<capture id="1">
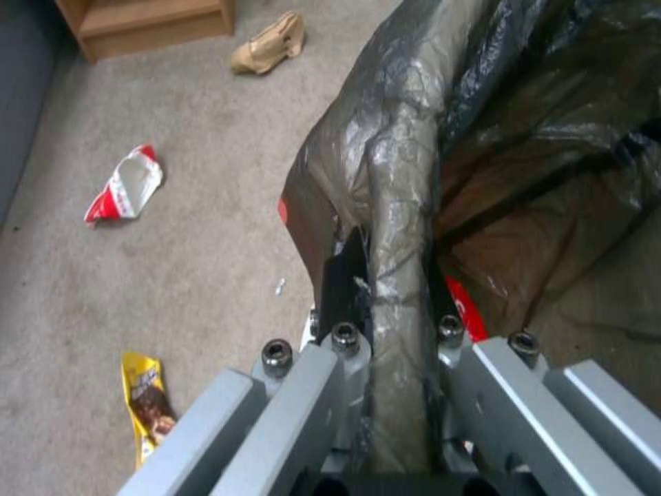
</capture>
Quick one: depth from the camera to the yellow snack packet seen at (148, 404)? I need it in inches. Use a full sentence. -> The yellow snack packet seen at (148, 404) is at a depth of 18.4 inches.
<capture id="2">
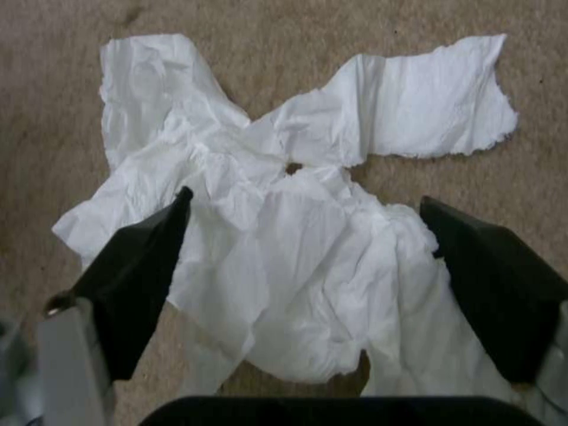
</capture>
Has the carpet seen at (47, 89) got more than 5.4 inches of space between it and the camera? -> yes
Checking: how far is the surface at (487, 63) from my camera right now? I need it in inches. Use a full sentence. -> Measured from the camera, the surface at (487, 63) is 5.2 inches away.
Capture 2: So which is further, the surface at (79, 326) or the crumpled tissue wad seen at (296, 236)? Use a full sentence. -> Comparing the surface at (79, 326) with the crumpled tissue wad seen at (296, 236), the object at greater depth is the crumpled tissue wad seen at (296, 236).
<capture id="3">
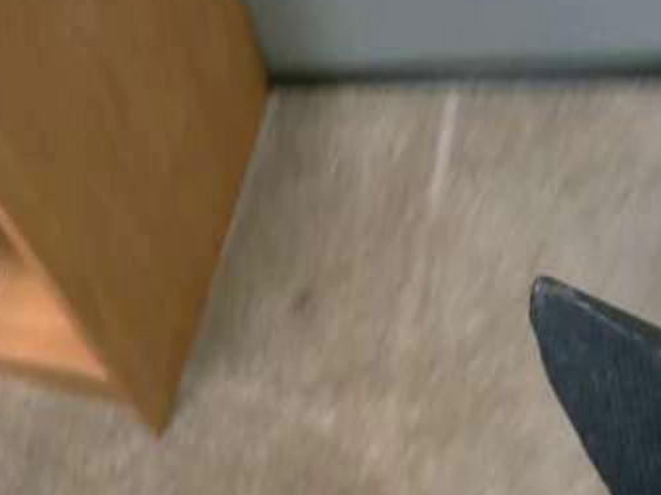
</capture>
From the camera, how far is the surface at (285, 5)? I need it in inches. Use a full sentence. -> The camera's distance to the surface at (285, 5) comes out to 23.7 inches.
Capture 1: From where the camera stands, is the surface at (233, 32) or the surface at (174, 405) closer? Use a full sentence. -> Between the surface at (233, 32) and the surface at (174, 405), the lens is nearest to the surface at (174, 405).
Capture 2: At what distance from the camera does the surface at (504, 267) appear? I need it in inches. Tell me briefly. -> The surface at (504, 267) sits 3.2 inches from the camera.
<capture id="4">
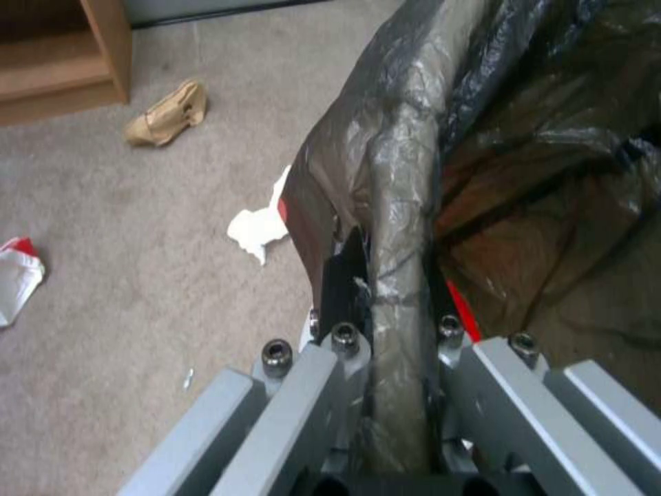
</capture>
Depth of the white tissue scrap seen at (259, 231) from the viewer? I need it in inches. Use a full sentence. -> The white tissue scrap seen at (259, 231) lies at roughly 25.3 inches from the camera.
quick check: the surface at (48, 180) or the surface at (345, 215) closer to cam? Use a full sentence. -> Between the surface at (48, 180) and the surface at (345, 215), the lens is nearest to the surface at (345, 215).
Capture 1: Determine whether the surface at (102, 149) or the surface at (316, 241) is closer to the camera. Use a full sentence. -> Looking at the surface at (102, 149) and the surface at (316, 241), the camera sits closer to the surface at (316, 241).
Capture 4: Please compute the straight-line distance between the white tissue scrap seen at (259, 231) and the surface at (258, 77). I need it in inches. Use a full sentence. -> The real-world distance between the white tissue scrap seen at (259, 231) and the surface at (258, 77) is approximately 17.4 inches.
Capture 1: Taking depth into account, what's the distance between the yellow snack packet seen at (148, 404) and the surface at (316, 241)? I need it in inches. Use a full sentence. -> The distance separating the yellow snack packet seen at (148, 404) and the surface at (316, 241) is roughly 16.2 inches.
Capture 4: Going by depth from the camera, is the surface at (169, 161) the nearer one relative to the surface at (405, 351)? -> no
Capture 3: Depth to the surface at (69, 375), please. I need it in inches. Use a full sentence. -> In camera coordinates, the surface at (69, 375) has a depth of 19.1 inches.
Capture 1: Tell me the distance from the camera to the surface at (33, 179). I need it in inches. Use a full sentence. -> The distance from the camera to the surface at (33, 179) is 29.0 inches.
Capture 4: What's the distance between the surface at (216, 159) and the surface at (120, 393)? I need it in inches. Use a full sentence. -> The vector from the surface at (216, 159) to the surface at (120, 393) has a length of 16.3 inches.
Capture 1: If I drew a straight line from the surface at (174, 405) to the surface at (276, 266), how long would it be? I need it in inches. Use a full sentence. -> The segment joining the surface at (174, 405) and the surface at (276, 266) has a length of 8.7 inches.
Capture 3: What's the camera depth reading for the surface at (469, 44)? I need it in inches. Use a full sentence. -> Looking through the camera, the surface at (469, 44) is about 22.8 inches away.
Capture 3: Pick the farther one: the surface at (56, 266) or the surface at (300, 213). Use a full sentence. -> Between the surface at (56, 266) and the surface at (300, 213), the one lying at greater depth is the surface at (300, 213).
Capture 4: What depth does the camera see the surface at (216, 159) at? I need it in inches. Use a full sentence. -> The camera sees the surface at (216, 159) at a depth of 30.1 inches.
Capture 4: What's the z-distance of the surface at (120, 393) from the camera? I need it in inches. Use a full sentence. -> The camera sees the surface at (120, 393) at a depth of 20.2 inches.
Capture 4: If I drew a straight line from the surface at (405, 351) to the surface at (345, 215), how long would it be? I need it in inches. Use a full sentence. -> Measured in 3D, the distance from the surface at (405, 351) to the surface at (345, 215) is 2.5 inches.
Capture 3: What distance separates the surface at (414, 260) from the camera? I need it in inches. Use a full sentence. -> The distance from the camera to the surface at (414, 260) is 20.3 inches.
